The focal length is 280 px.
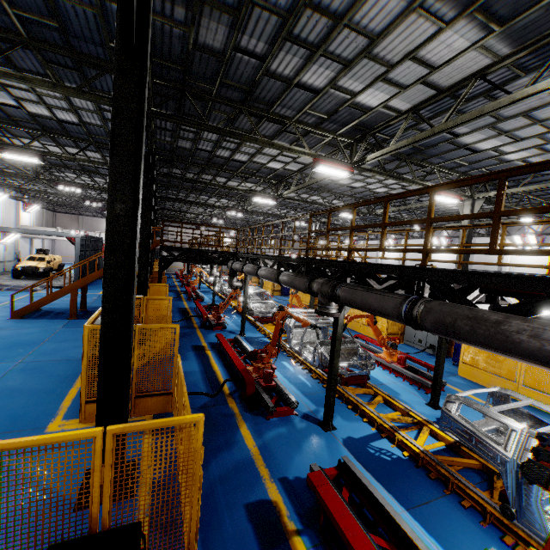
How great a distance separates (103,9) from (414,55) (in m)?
7.12

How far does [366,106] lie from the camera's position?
348 inches

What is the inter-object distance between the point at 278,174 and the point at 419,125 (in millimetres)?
8663

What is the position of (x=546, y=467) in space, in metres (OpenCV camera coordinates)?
(2.64, 1.88, 2.68)

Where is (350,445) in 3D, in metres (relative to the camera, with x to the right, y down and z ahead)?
(1.72, 3.90, 6.29)

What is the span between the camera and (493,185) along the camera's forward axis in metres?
14.7

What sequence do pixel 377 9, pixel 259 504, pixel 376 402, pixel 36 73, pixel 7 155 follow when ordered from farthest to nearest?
pixel 7 155
pixel 36 73
pixel 376 402
pixel 377 9
pixel 259 504

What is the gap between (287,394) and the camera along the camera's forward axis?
24.9 feet

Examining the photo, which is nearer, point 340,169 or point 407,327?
point 340,169

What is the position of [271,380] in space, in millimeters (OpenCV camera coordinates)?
(-114, 3098, 8094)

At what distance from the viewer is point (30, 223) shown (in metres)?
36.4

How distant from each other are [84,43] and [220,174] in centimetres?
1112

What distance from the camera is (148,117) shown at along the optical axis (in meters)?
8.38

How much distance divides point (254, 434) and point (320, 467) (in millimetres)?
1807

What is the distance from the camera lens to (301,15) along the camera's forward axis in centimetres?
572

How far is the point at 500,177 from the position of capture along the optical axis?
11.8ft

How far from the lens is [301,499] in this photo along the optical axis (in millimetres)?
4758

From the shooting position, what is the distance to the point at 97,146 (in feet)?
48.8

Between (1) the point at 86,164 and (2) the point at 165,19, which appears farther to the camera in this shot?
(1) the point at 86,164

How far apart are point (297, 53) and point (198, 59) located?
2.67 meters

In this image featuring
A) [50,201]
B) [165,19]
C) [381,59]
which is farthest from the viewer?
[50,201]

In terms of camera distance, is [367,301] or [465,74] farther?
[465,74]

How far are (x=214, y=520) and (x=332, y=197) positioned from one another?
20628 millimetres
